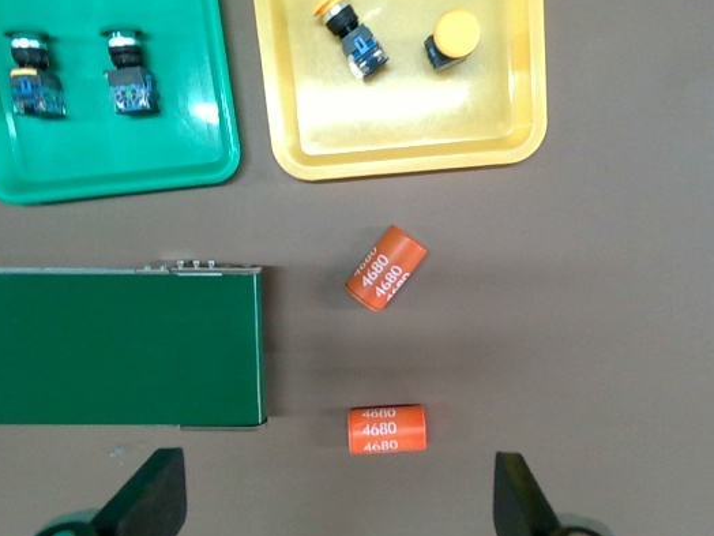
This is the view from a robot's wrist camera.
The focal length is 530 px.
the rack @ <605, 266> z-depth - No rack in this image
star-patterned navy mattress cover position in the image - No star-patterned navy mattress cover in view
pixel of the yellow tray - <402, 135>
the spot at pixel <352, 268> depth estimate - 55.2 cm
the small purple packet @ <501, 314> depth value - Not in view
